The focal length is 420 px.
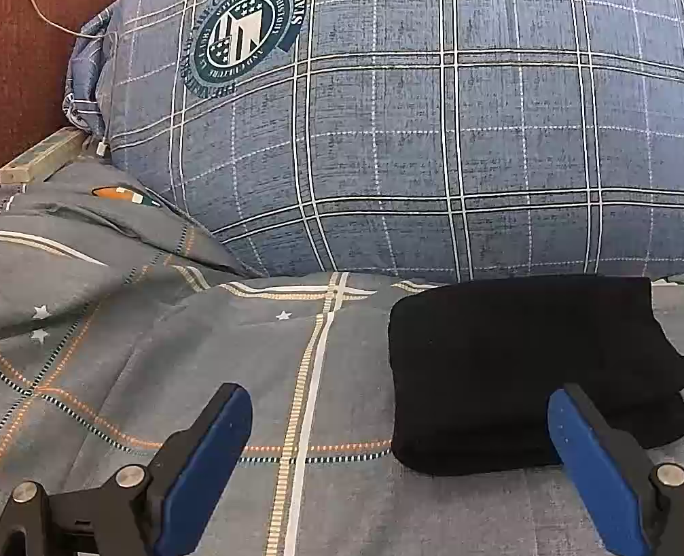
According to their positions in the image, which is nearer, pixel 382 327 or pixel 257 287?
pixel 382 327

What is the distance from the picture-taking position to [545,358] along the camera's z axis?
23.5 centimetres

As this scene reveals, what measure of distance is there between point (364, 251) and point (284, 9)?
296 millimetres

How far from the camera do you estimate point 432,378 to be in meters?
0.239

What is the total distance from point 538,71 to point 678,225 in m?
0.251

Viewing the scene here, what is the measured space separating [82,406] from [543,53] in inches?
21.33

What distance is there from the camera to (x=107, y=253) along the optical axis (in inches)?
14.41

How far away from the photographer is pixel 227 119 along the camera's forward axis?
0.438m

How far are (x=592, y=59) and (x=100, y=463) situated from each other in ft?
1.979

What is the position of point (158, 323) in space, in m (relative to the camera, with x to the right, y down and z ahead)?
(-0.174, 0.043, 0.366)

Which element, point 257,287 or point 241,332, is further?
point 257,287

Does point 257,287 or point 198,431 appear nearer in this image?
point 198,431

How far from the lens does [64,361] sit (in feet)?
0.923

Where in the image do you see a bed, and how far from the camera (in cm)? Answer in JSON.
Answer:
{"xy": [335, 528], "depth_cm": 21.4}

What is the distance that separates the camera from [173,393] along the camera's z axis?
326mm

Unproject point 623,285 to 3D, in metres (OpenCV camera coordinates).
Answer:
(0.212, 0.007, 0.264)

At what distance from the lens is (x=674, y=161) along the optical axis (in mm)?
358

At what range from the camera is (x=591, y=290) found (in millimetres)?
267
